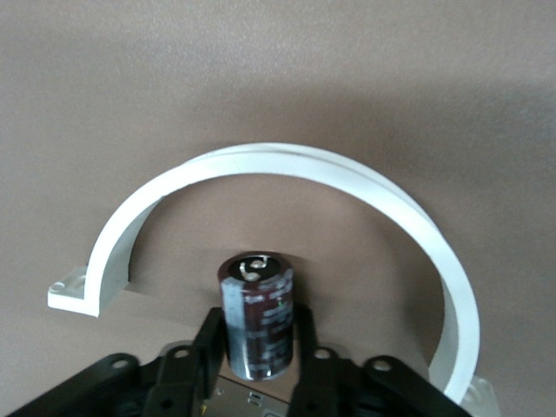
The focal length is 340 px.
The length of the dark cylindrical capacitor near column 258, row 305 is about 5.3 cm.
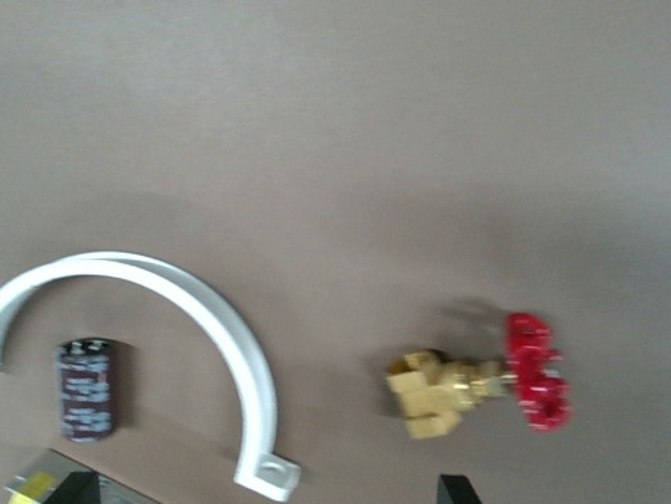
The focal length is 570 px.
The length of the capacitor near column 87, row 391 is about 5.1 cm.
